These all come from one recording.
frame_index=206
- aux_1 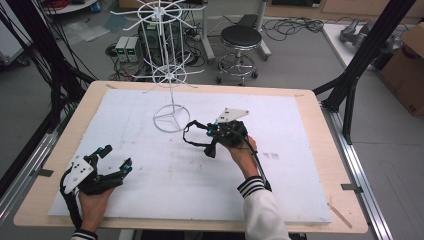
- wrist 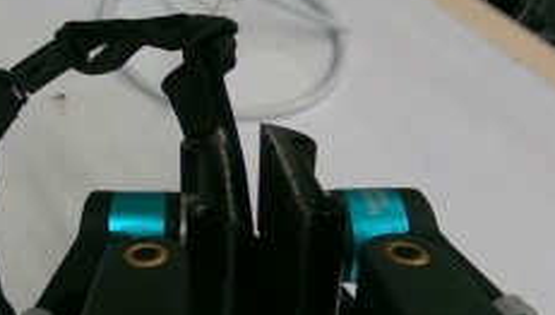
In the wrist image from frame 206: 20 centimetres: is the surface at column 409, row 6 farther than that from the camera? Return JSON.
{"answer": true}

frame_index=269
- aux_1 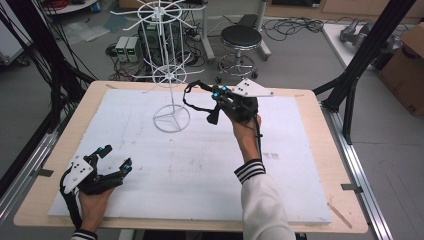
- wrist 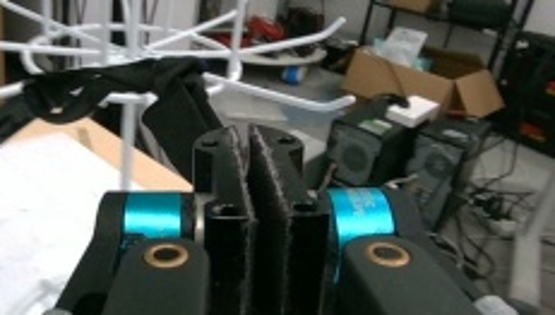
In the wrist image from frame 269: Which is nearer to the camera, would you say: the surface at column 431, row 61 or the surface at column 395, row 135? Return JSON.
{"answer": "surface at column 395, row 135"}

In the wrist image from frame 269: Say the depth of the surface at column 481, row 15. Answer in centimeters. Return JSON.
{"answer_cm": 276.4}

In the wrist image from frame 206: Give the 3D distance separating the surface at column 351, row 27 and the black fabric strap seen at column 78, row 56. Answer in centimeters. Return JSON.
{"answer_cm": 20.6}

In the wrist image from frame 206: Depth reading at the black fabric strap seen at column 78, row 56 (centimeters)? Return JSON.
{"answer_cm": 14.5}

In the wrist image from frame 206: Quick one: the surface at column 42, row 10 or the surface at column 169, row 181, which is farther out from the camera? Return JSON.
{"answer": "surface at column 42, row 10"}

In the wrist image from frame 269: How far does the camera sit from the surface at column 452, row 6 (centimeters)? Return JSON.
{"answer_cm": 285.7}

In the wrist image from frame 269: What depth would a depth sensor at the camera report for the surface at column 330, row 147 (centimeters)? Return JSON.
{"answer_cm": 164.5}

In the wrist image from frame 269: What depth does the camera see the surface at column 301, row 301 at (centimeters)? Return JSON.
{"answer_cm": 7.8}

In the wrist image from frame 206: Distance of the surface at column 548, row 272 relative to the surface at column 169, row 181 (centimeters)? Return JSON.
{"answer_cm": 16.0}

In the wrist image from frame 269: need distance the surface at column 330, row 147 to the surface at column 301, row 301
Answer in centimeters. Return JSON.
{"answer_cm": 157.6}

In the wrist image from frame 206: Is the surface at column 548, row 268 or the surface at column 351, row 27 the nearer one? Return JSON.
{"answer": "surface at column 548, row 268"}

